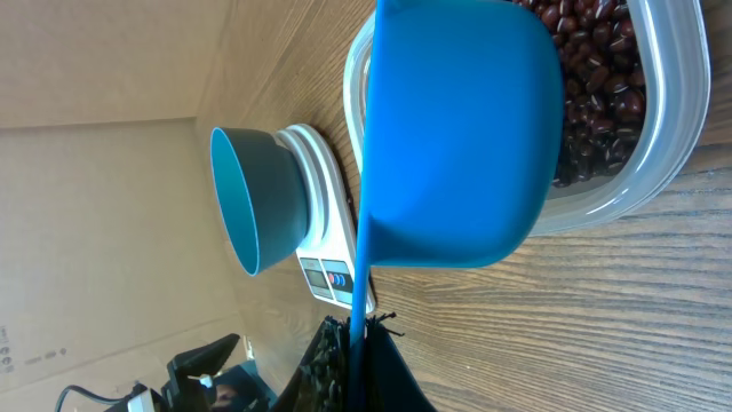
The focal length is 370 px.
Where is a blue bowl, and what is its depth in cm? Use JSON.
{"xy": [257, 179], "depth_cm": 34.3}
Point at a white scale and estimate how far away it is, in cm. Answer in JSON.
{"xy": [326, 251], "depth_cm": 42.3}
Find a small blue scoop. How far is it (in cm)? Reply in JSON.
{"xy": [463, 133], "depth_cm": 8.4}
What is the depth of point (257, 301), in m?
0.898
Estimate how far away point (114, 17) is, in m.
0.545
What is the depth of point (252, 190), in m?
0.337
